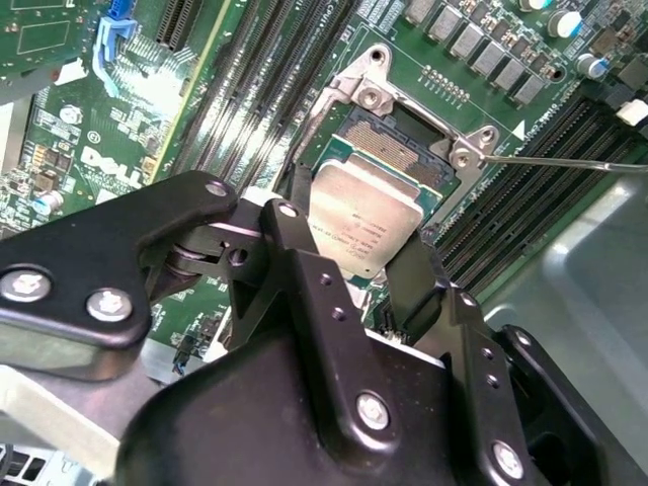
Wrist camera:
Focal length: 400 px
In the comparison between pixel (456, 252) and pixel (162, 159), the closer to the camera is pixel (162, 159).
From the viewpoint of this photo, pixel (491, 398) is 8.0 cm away.
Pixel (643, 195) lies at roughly 16.9 cm from the camera.
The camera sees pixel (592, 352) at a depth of 15.4 cm.
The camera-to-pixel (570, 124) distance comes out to 15.9 cm.
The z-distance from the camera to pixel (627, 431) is 13.2 cm.
